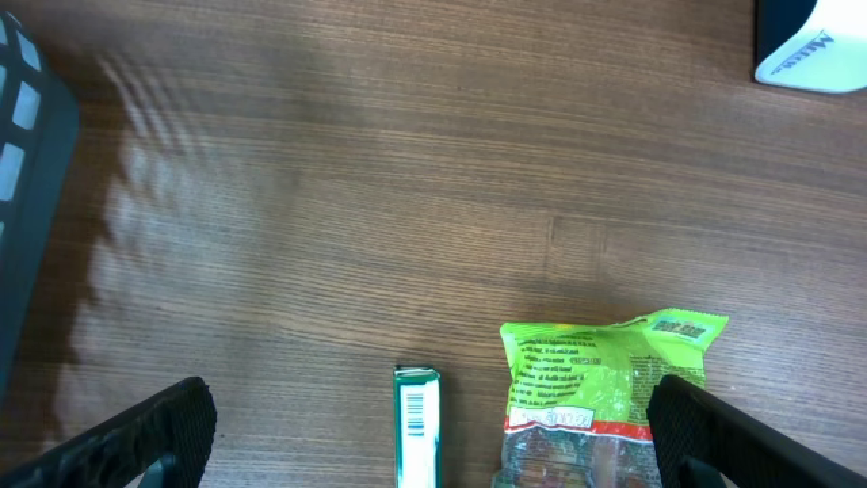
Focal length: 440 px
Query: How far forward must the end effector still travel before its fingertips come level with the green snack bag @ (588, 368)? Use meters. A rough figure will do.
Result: Approximately 0.12 meters.
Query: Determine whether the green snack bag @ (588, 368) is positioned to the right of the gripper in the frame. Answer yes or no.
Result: yes
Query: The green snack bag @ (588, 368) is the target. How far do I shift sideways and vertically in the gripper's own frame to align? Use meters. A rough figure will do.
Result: Right by 0.09 meters, down by 0.09 meters.
